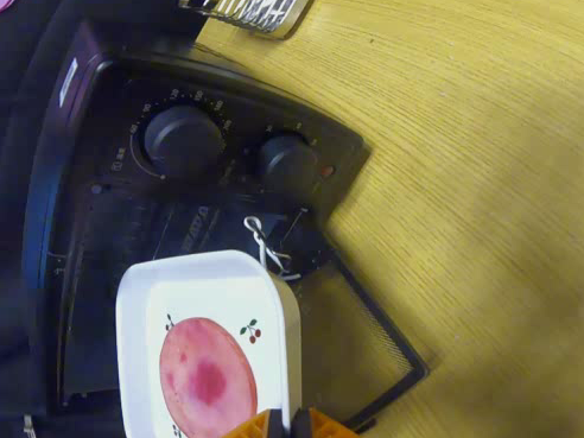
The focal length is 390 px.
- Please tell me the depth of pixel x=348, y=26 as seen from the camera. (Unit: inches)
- 12.0 inches
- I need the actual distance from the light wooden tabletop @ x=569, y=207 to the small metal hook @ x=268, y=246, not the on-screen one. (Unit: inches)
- 7.5 inches
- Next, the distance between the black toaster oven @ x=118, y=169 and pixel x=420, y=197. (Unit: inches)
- 7.3 inches
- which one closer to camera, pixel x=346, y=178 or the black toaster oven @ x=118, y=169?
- the black toaster oven @ x=118, y=169
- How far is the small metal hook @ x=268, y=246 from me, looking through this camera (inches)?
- 10.3 inches
